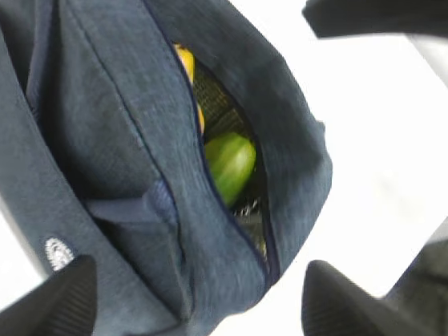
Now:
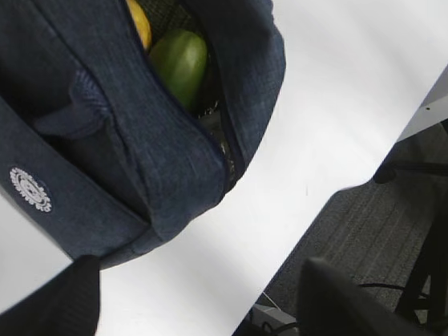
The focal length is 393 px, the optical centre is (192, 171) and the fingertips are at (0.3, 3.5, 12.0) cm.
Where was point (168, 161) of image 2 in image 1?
[218, 274]
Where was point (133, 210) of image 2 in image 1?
[166, 305]
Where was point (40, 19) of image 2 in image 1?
[132, 129]
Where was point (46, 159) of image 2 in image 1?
[90, 239]
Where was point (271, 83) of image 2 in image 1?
[316, 202]
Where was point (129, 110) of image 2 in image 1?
[191, 219]
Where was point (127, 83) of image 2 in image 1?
[191, 192]
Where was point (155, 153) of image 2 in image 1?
[207, 265]
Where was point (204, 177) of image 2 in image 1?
[247, 289]
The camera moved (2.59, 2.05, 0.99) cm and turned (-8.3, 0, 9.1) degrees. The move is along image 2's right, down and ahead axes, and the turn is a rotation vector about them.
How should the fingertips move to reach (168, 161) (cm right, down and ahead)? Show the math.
In image 1: (218, 274)
Lens distortion: small
Corrected for the turn = (218, 274) rotated by (8.3, 0, -9.1) degrees = (228, 210)
Disparity in x = 228 − 168 = 60 px
Pixels from centre = 228 − 192 = 36 px
Depth = (focal length × move right − pixels from centre × move ahead) / disparity = (393 × 2.59 − 36 × 0.99) / 60 = (1017.87 − 35.64) / 60 = 982.23 / 60 = 16.4 cm
Right of the camera = (x − centre x) × depth / focal length = (168 − 192) × 16.4 / 393 = -1.0 cm
Down from the camera = (y − centre y) × depth / focal length = (161 − 171) × 16.4 / 393 = -0.4 cm
Offset = (right, down, depth) − fingertips = (-1.0, -0.4, 16.4) − (0.3, 3.5, 12.0) = (-1.3, -3.9, 4.4) cm
Between the fingers? no
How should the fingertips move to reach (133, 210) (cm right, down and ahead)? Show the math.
In image 1: (166, 305)
Lens distortion: small
Corrected for the turn = (166, 305) rotated by (8.3, 0, -9.1) degrees = (183, 247)
Disparity in x = 183 − 133 = 50 px
Pixels from centre = 183 − 192 = -9 px
Depth = (focal length × move right − pixels from centre × move ahead) / disparity = (393 × 2.59 − (-9) × 0.99) / 50 = (1017.87 − (-8.91)) / 50 = 1026.78 / 50 = 20.5 cm
Right of the camera = (x − centre x) × depth / focal length = (133 − 192) × 20.5 / 393 = -3.1 cm
Down from the camera = (y − centre y) × depth / focal length = (210 − 171) × 20.5 / 393 = 2.0 cm
Offset = (right, down, depth) − fingertips = (-3.1, 2.0, 20.5) − (0.3, 3.5, 12.0) = (-3.4, -1.5, 8.5) cm
Between the fingers? no
